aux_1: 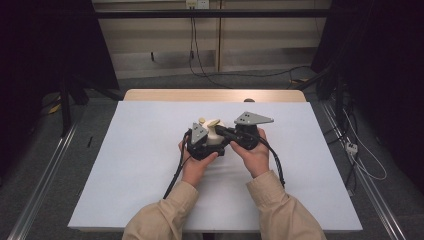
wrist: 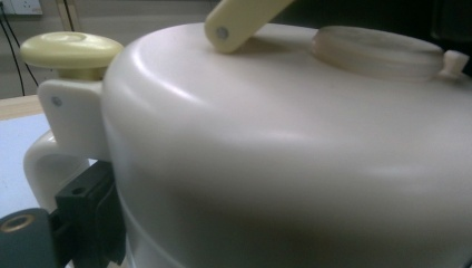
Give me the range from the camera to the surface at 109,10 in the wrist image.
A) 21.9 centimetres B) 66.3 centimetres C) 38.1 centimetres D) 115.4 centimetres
D)
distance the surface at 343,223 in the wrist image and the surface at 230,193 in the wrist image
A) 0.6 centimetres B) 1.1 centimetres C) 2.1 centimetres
C)
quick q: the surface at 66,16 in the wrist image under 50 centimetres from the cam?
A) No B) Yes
A)
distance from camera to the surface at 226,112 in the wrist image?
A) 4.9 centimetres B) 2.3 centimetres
A)
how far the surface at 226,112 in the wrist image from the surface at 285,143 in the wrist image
1.3 centimetres.
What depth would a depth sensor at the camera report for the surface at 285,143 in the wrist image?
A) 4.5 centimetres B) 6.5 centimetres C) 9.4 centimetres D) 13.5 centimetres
A)
